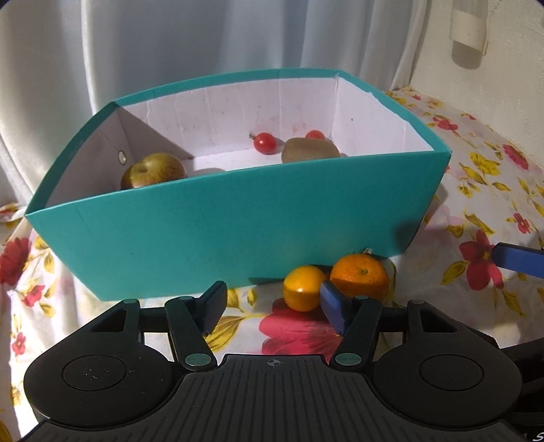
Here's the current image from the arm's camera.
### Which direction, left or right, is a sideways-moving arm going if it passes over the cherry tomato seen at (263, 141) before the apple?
Left.

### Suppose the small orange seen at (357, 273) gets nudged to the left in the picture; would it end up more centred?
Yes.

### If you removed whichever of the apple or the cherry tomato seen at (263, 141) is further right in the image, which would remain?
The apple.

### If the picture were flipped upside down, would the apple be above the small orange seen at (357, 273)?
No.

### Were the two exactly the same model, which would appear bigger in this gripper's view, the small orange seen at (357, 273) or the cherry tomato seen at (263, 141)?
The small orange.

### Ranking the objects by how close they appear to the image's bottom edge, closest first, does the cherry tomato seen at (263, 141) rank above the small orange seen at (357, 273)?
No.

